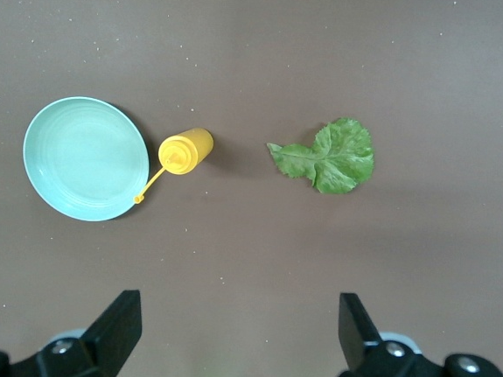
If someone wants to set a spoon beside the ruffled green lettuce leaf on the same side as the gripper, which side, right or left, in the camera's view should they use? Answer: Left.
If this photo were flipped left-to-right, would the ruffled green lettuce leaf appear to the left or right of the yellow squeeze bottle at column 185, row 151? Answer: Left.
